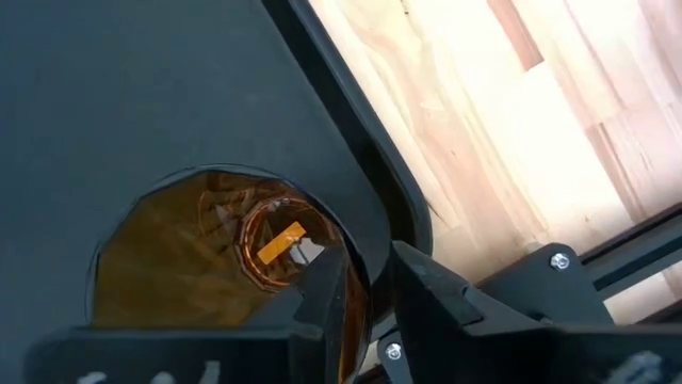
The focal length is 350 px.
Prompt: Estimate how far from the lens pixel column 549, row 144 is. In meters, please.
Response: 0.218 meters.

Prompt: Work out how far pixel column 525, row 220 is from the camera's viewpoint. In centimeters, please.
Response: 22.1 centimeters.

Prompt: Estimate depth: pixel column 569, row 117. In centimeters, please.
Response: 21.7 centimeters.

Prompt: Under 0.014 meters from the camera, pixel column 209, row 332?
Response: No.

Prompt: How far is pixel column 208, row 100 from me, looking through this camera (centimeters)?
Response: 21.4 centimeters.

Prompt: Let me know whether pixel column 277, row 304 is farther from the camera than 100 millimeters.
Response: No.

